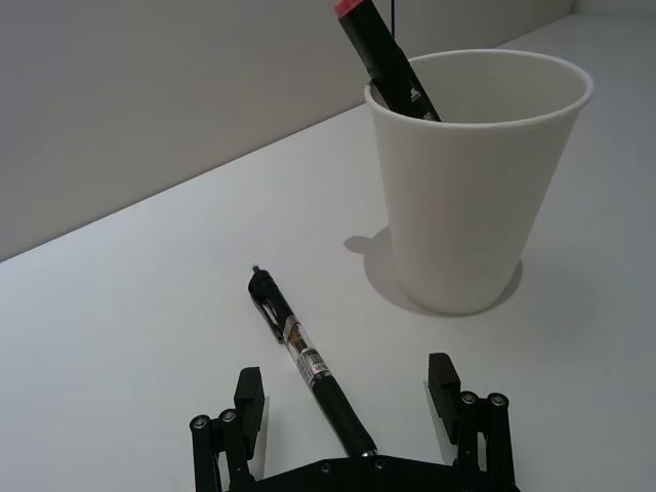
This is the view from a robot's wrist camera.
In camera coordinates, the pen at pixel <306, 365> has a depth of 216 millimeters.
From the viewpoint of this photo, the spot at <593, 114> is 408 millimeters away.
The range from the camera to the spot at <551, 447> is 182 millimeters.
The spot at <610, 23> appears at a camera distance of 616 millimeters.
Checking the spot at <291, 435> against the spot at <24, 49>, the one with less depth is the spot at <291, 435>.
